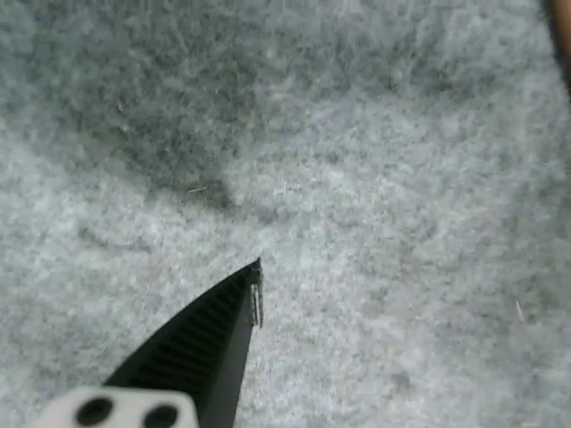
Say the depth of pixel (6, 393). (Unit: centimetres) 15.9 centimetres.
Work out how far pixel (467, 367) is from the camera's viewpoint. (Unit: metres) 0.164 metres.
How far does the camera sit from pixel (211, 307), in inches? 4.3 inches.
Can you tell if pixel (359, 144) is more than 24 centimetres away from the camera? No.
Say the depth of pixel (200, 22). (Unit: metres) 0.124 metres.
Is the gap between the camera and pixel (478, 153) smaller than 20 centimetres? Yes.
